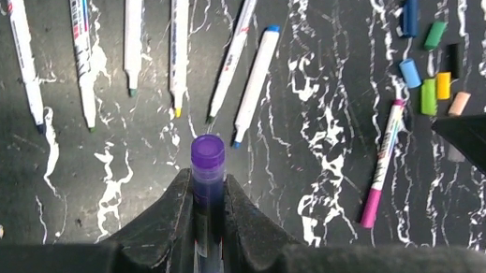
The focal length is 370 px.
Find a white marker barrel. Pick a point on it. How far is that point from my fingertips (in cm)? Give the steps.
Where the fingertips would meet: pixel (209, 177), depth ≈ 14.9 cm
White marker barrel: pixel (271, 36), depth ≈ 31.6 cm
Ahead = object depth - fingertip depth = 31.6 - 14.9 = 16.7 cm
Right of the fingertips ≈ 5.1 cm
Down from the fingertips ≈ -9.9 cm
Straight-line distance = √(ahead² + right² + down²) = √(16.7² + 5.1² + (-9.9)²) = 20.1 cm
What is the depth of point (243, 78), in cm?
31.9
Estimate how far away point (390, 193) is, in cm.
40.8
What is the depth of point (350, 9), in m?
0.364
